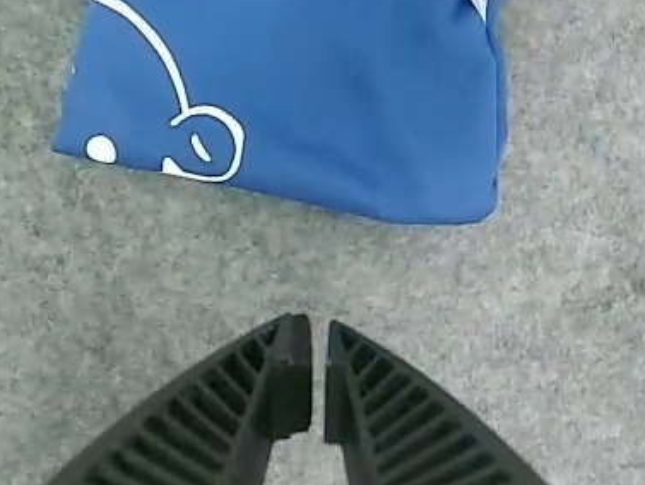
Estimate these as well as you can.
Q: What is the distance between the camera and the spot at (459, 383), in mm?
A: Around 307 mm
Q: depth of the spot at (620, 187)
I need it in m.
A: Around 0.31 m
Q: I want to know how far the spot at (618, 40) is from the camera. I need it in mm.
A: Around 306 mm
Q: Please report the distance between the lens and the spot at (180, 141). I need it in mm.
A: Around 262 mm
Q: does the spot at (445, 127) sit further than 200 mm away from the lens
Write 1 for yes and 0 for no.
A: 1
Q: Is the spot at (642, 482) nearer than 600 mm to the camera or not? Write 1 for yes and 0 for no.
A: 1
